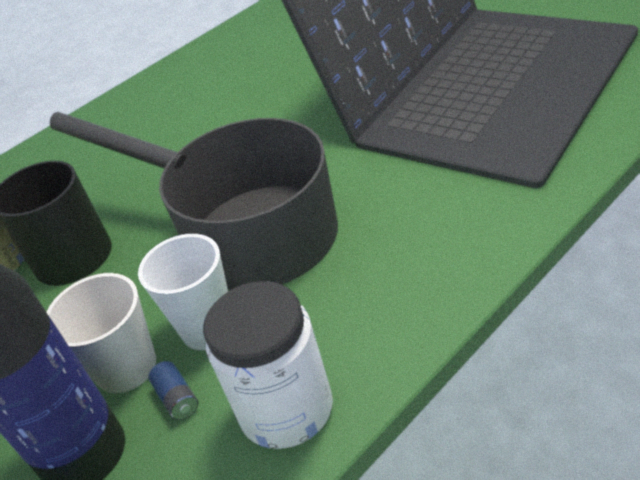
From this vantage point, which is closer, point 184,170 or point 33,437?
point 33,437

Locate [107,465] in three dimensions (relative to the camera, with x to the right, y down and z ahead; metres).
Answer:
(-0.175, 0.186, 0.595)

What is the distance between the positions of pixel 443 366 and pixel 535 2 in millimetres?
666

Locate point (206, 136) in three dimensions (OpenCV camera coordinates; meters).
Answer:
(-0.123, -0.112, 0.782)

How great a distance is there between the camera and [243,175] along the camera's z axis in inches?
32.61

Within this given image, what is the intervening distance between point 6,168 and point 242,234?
0.49m

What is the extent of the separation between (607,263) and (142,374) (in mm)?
1321

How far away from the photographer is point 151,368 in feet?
2.20

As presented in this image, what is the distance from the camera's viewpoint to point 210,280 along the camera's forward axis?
625mm

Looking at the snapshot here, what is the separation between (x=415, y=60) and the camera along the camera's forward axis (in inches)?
37.21

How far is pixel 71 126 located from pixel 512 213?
1.601 feet

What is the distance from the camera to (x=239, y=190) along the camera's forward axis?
33.02 inches

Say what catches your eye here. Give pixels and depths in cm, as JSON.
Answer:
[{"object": "jar", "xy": [268, 363], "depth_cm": 51.5}, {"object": "battery", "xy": [173, 390], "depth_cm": 61.9}]

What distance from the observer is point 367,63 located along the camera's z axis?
87.5 cm

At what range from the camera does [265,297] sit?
54.6cm

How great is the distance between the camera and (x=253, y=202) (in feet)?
2.71

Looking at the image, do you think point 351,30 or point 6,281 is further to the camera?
point 351,30

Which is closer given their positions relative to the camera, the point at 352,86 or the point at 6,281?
the point at 6,281
